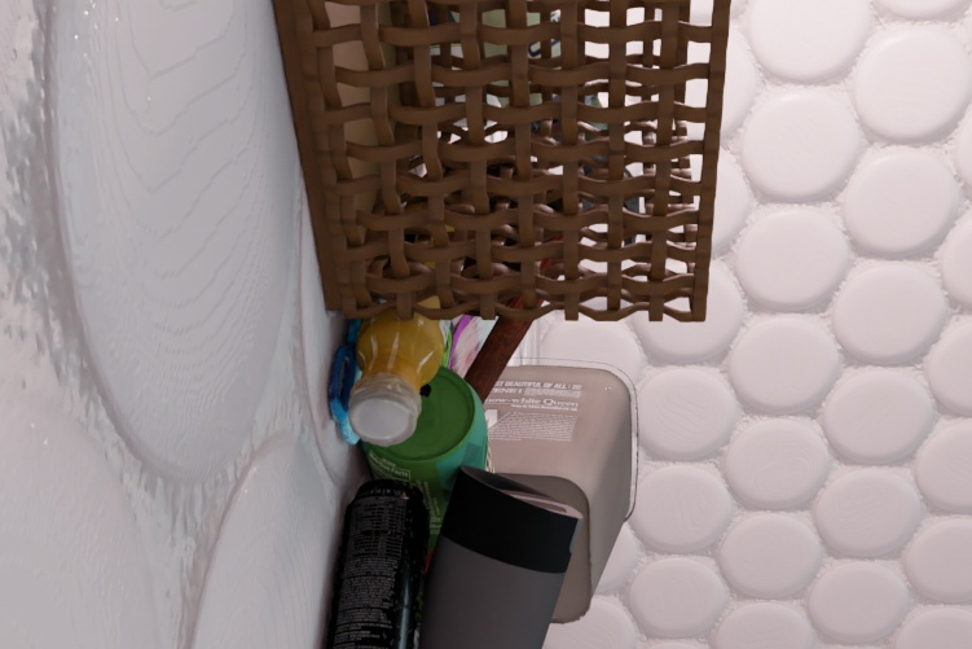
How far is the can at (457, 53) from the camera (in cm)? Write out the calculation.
Edges: (488, 10), (488, 128)
Actual size ≈ 10.4 cm
Apparent size = 128 − 10 = 118 px
Focal length ≈ 1190 px
Depth = focal length × actual size ÷ apparent size = 1190 × 10.4 ÷ 118 = 104.9 cm
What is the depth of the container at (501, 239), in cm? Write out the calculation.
Edges: (403, 238), (562, 238)
Actual size ≈ 13.4 cm
Apparent size = 562 − 403 = 159 px
Depth = focal length × actual size ÷ apparent size = 1190 × 13.4 ÷ 159 = 100.3 cm
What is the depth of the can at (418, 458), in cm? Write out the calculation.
Edges: (375, 477), (470, 385)
Actual size ≈ 9.0 cm
Apparent size = √((470 − 375)² + (477 − 385)²) = 132 px
Depth = focal length × actual size ÷ apparent size = 1190 × 9.0 ÷ 132 = 81.1 cm
